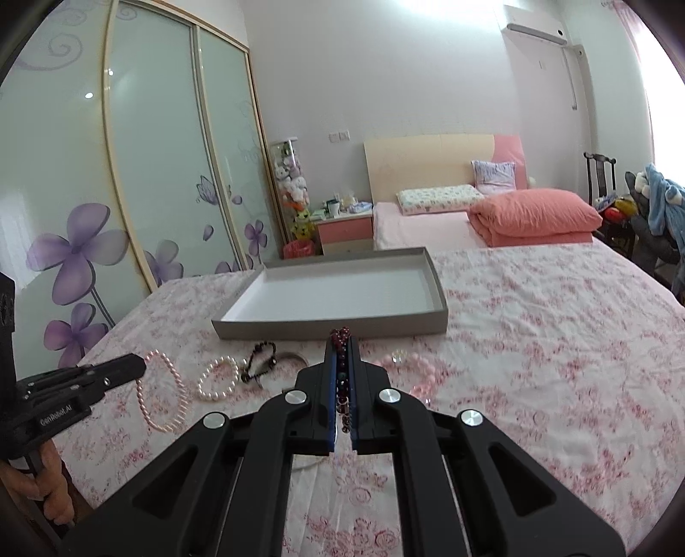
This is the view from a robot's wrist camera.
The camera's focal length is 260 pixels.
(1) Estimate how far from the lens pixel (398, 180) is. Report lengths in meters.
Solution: 2.106 m.
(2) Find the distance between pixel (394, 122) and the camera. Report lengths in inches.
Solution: 77.0 in.
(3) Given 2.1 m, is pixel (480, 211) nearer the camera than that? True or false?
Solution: True.
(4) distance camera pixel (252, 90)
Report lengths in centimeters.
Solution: 185.2 cm.
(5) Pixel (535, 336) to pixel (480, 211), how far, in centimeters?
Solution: 128.0 cm.
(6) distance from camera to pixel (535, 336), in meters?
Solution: 0.250 m.
